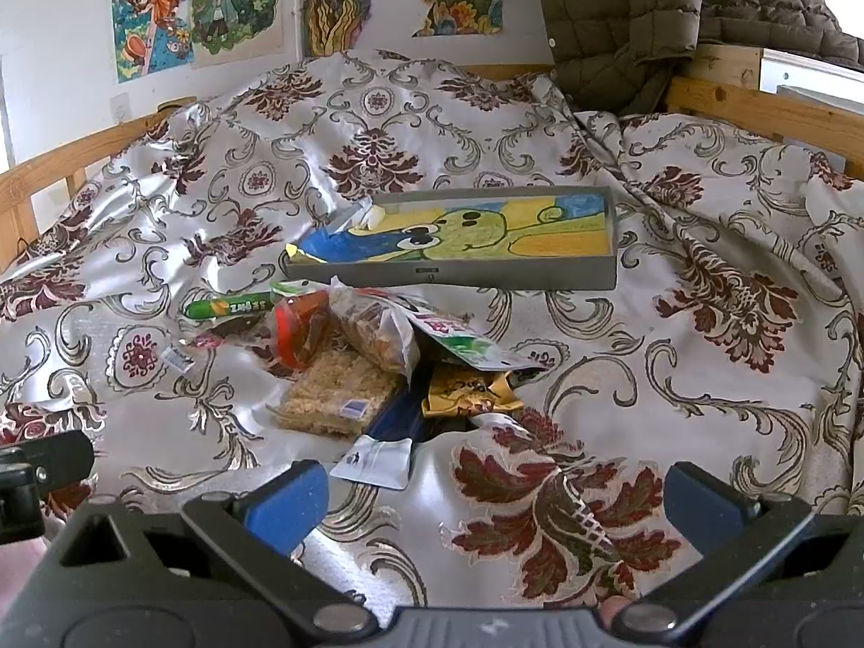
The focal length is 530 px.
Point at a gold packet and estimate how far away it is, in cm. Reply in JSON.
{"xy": [464, 395], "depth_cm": 33.9}
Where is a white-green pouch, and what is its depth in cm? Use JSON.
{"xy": [468, 342], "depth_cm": 38.9}
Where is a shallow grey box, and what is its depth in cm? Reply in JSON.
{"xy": [461, 273], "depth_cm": 50.2}
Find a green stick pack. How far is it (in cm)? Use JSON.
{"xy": [228, 308], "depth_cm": 47.1}
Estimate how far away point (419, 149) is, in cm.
83.6
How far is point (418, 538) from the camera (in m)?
0.26
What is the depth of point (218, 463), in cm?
29.4
